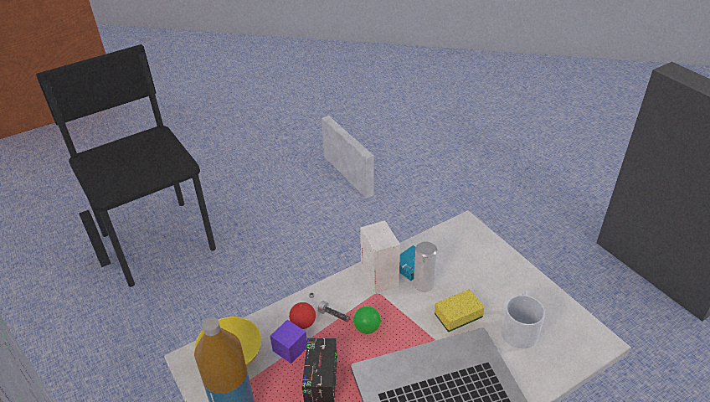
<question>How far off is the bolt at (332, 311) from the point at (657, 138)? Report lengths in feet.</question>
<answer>approx. 5ft</answer>
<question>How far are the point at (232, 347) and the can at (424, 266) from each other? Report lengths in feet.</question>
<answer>approx. 2ft</answer>
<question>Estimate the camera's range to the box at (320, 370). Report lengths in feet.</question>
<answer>approx. 4ft</answer>
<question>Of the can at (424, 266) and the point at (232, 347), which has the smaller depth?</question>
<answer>the point at (232, 347)</answer>
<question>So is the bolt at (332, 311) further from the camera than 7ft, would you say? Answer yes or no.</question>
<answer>no</answer>
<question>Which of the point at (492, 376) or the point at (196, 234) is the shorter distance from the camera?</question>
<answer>the point at (492, 376)</answer>
